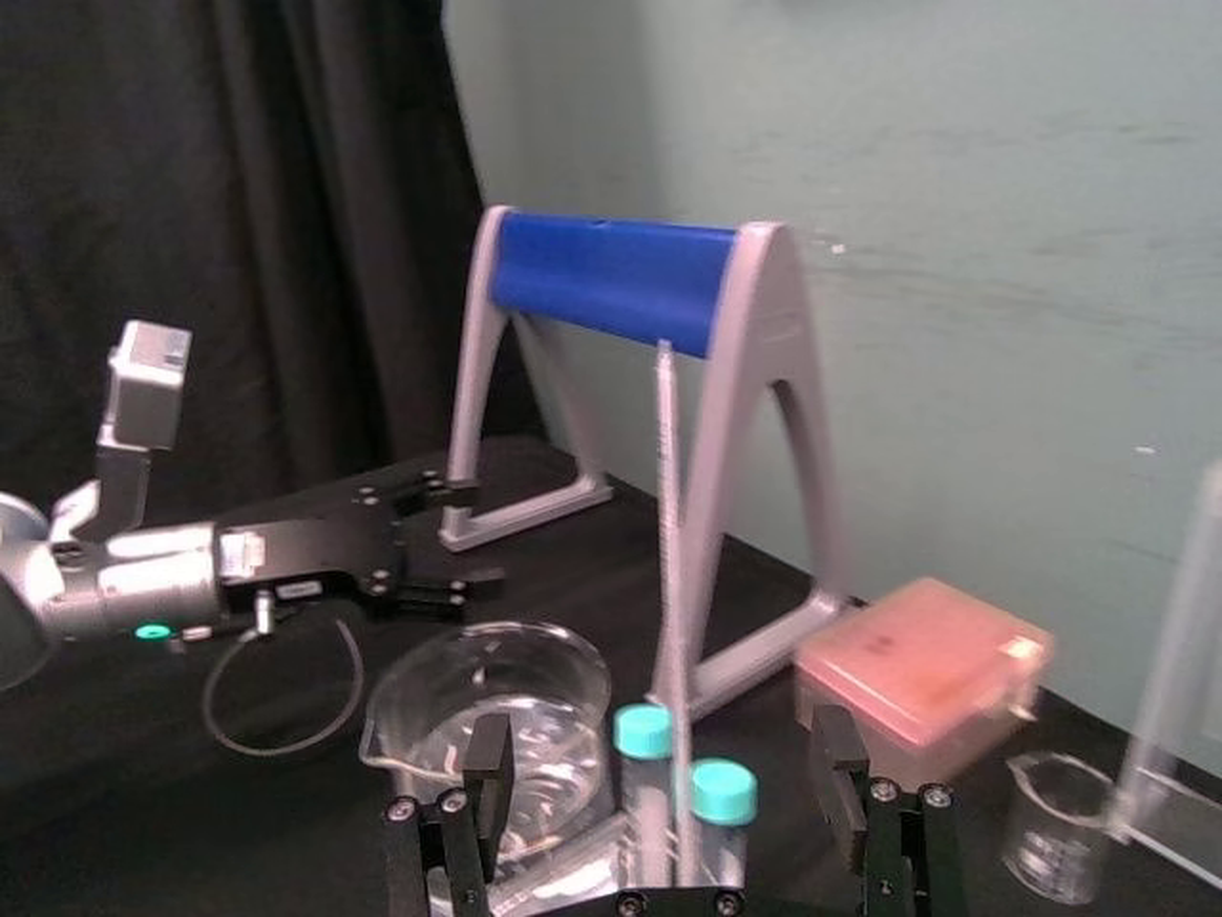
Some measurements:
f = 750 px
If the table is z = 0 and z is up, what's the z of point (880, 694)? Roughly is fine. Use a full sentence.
Relative to the table, the height of point (880, 694) is 2 inches.
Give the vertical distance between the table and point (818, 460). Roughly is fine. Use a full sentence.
Point (818, 460) is 5 inches above the table.
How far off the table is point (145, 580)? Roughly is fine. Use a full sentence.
Relative to the table, the height of point (145, 580) is 5 inches.
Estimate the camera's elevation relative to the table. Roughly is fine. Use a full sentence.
The lens's height over the table is 13 inches.
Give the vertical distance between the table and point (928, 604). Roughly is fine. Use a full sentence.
Point (928, 604) is 2 inches above the table.
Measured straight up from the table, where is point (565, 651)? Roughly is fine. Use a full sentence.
Measured up from the table, point (565, 651) is at 4 inches.
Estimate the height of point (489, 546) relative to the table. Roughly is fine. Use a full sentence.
Measured up from the table, point (489, 546) is at 0 inches.
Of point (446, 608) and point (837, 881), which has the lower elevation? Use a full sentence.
The one that's lower is point (837, 881).
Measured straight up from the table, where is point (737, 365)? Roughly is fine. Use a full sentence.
Measured up from the table, point (737, 365) is at 8 inches.
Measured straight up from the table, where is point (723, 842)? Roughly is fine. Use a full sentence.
Relative to the table, the height of point (723, 842) is 4 inches.
